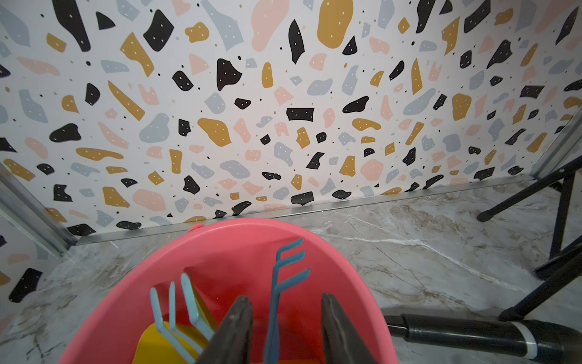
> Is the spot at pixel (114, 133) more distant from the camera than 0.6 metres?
Nope
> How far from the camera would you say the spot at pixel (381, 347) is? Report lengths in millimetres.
About 126 millimetres
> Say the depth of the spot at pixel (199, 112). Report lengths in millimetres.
About 347 millimetres
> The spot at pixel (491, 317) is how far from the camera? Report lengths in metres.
About 0.297 metres
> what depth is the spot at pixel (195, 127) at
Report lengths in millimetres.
About 361 millimetres
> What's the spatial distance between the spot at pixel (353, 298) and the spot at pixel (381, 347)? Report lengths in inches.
About 1.3 inches
